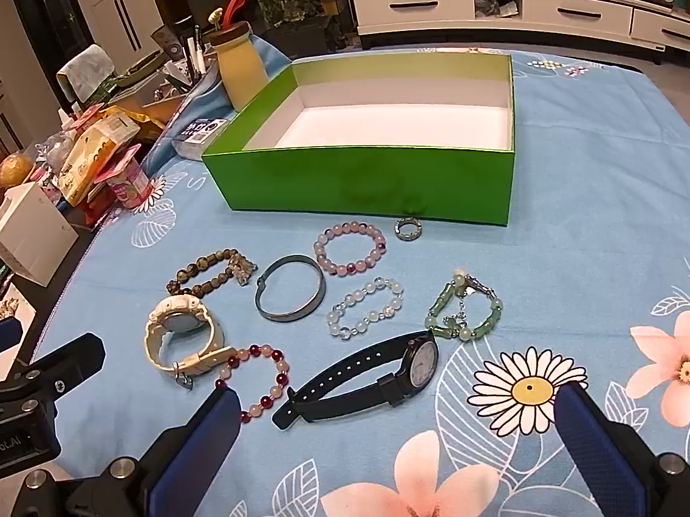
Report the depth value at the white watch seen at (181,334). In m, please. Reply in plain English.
The depth of the white watch seen at (181,334) is 0.276m.
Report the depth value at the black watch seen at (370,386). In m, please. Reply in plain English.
The depth of the black watch seen at (370,386) is 0.210m.
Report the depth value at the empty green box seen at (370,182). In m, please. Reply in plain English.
The depth of the empty green box seen at (370,182) is 0.292m.
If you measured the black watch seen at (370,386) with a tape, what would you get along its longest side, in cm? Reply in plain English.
Tip to tip, the black watch seen at (370,386) measures about 10.4cm.
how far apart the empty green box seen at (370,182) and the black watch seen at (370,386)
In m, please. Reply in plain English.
The empty green box seen at (370,182) and the black watch seen at (370,386) sit about 0.162m from each other.
